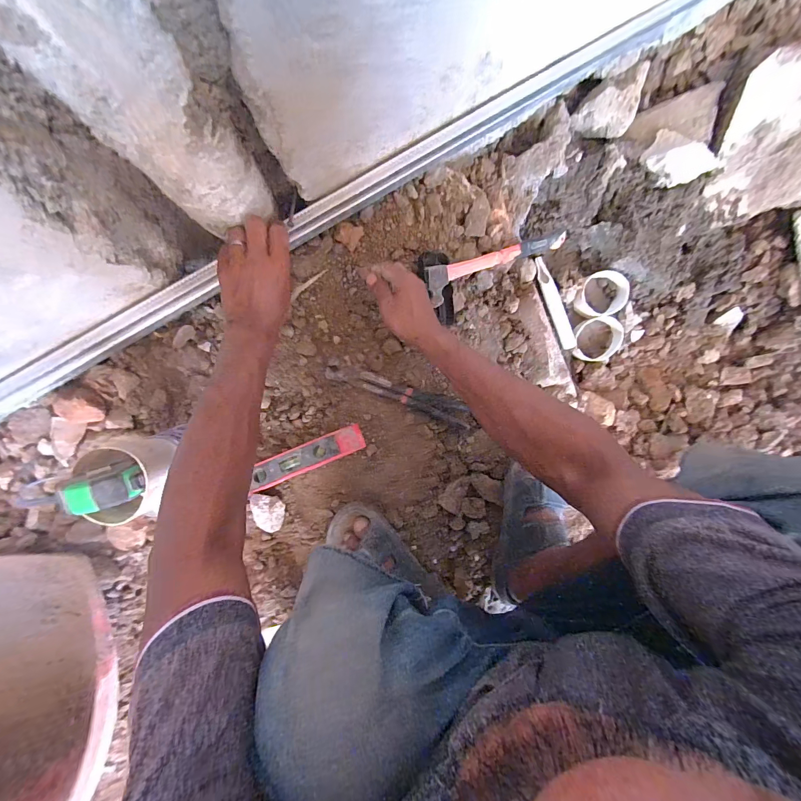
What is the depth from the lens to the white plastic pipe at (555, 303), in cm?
68.6
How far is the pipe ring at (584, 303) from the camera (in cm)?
70.6
